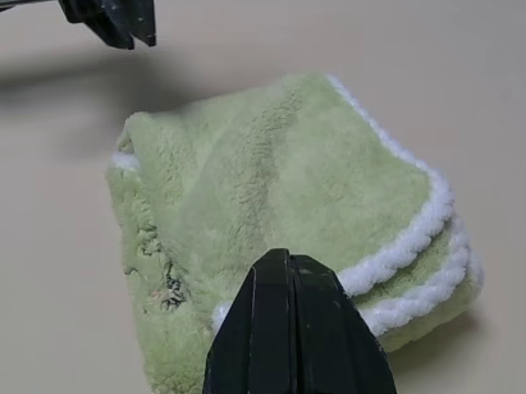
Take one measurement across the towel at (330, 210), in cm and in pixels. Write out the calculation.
Actual size: about 13.7 cm
Edges: (127, 275), (442, 176)
Size in the image = sqrt((442 - 127)^2 + (275 - 176)^2) = 330 px
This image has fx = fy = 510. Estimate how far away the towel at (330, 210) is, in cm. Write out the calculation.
Depth = focal length * actual size / size in the image = 510 * 13.7 / 330 = 21.2 cm
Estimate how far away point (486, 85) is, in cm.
39.0
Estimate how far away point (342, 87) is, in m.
0.266
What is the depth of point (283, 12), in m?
0.482
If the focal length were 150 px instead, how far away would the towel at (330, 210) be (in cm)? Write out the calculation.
Depth = focal length * actual size / size in the image = 150 * 13.7 / 330 = 6.2 cm
